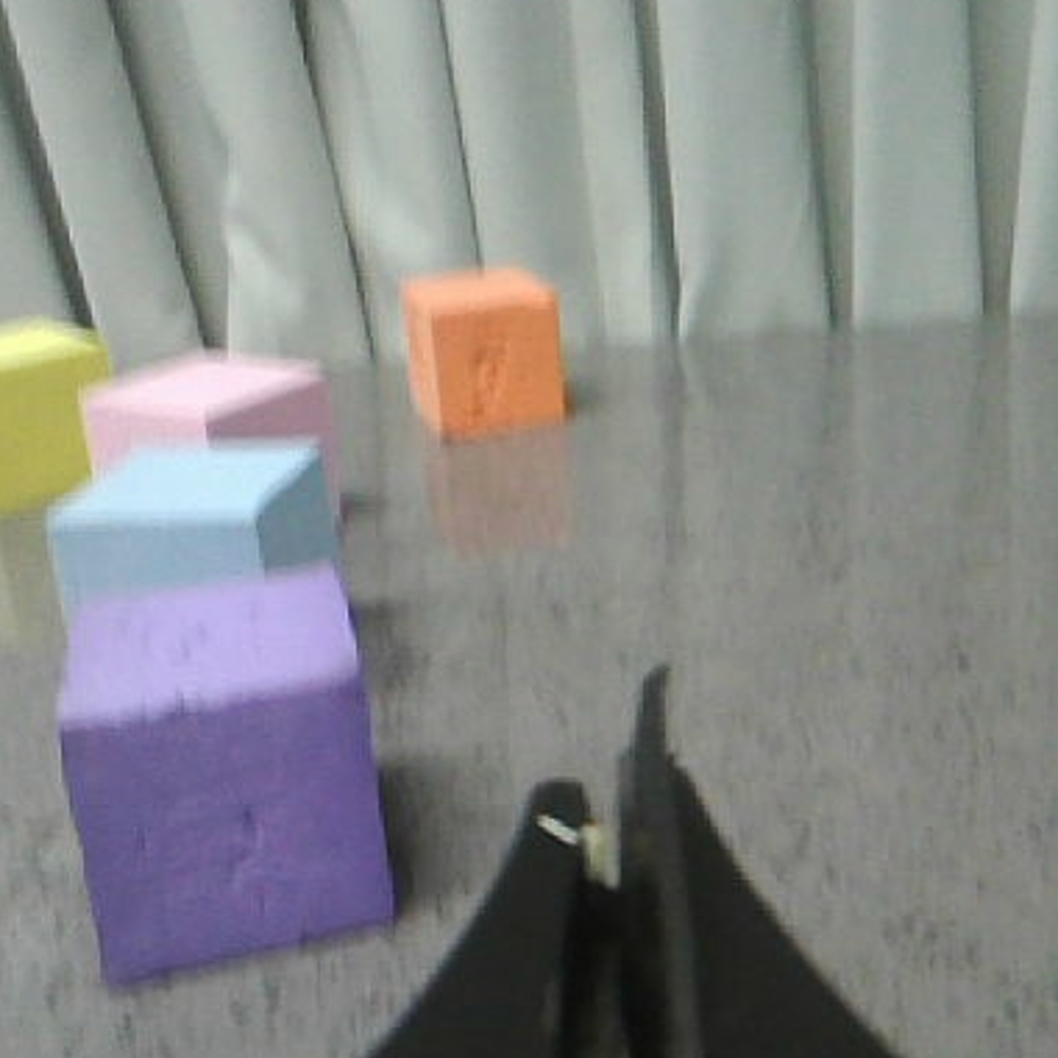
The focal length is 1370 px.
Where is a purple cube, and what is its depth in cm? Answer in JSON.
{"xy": [218, 758], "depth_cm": 27.0}
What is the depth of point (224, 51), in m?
0.712
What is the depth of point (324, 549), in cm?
41.2
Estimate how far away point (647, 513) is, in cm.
51.6
